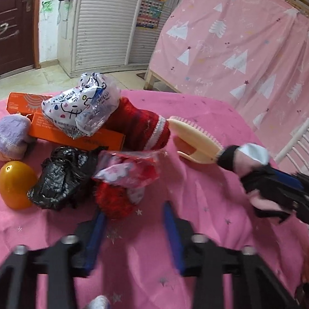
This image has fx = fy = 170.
Question: How far is the white printed bag seen at (83, 107) located from the red sock seen at (141, 126) in centimeters? No need to be exact. Answer in JSON.
Answer: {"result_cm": 5}

Question: please estimate depth for the cream brush seen at (197, 143)
[centimeters] No need to be exact. Answer in JSON.
Answer: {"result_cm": 17}

Question: How far is the purple sock seen at (8, 137) located from the spot at pixel (106, 63) in centimeters? No need to be exact. Answer in JSON.
Answer: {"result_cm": 211}

Question: For this image, determine the depth of the red sock seen at (141, 126). [centimeters] No need to be exact. Answer in JSON.
Answer: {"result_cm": 14}

Question: Along the viewing direction, how far away is the red snack wrapper seen at (130, 171) in centimeters? No need to be exact. Answer in JSON.
Answer: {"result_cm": 10}

Question: what depth is the purple sock seen at (8, 137) at
[centimeters] No need to be exact. Answer in JSON.
Answer: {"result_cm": 11}

Question: Estimate, in the real 3D scene, the distance from the spot at pixel (198, 262) to the red snack wrapper seen at (130, 171). [centimeters] No need to be exact. Answer in JSON.
Answer: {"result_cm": 7}

